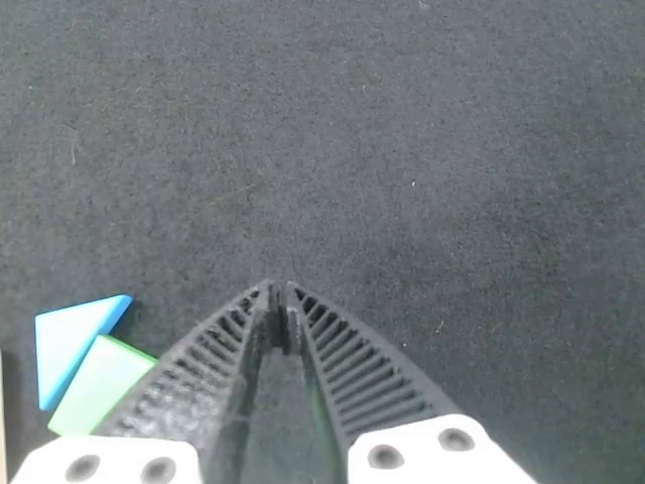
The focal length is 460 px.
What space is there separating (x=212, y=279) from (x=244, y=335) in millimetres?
71

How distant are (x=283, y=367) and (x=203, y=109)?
11.1 centimetres

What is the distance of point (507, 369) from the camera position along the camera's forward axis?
0.159m

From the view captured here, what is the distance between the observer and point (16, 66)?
20.9 cm

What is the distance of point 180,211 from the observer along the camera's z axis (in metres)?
0.185

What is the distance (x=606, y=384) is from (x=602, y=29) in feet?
0.459

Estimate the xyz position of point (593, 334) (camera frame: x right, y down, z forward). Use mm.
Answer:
(96, 34, 160)

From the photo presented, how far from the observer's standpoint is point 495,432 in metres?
0.155

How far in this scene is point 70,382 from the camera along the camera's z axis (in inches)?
6.57

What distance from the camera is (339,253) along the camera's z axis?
0.174 m

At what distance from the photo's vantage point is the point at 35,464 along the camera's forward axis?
0.074 m

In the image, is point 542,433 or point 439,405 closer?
point 439,405

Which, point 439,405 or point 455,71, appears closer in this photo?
point 439,405

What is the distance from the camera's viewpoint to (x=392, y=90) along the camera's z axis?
18.9 centimetres

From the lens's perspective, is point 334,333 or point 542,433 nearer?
point 334,333

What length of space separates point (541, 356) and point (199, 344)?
0.392 ft

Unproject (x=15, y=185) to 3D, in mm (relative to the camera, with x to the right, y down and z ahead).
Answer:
(-127, -21, 194)
